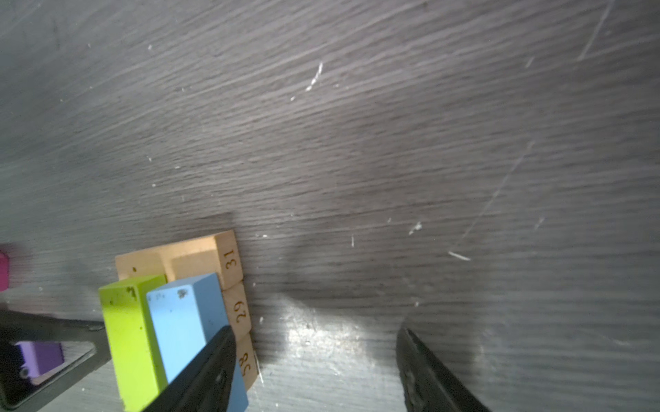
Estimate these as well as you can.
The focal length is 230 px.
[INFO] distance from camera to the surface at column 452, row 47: 8.2 centimeters
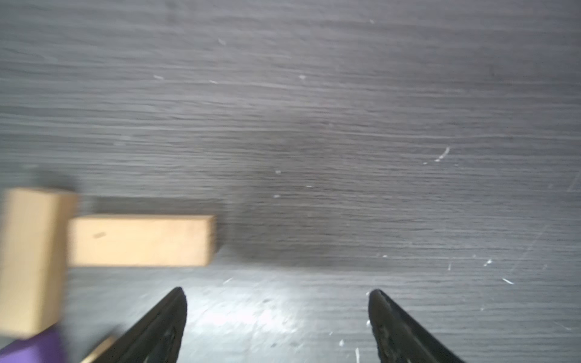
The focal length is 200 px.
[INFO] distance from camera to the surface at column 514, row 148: 13.1 centimeters
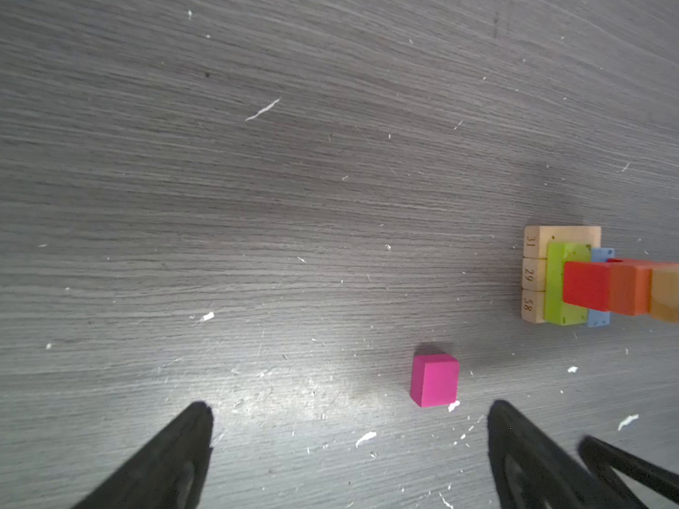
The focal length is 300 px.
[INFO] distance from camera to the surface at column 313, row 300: 19.3 centimeters
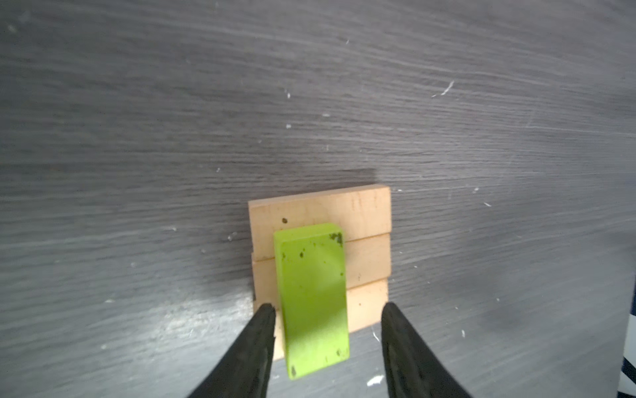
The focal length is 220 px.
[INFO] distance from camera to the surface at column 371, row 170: 13.5 centimeters
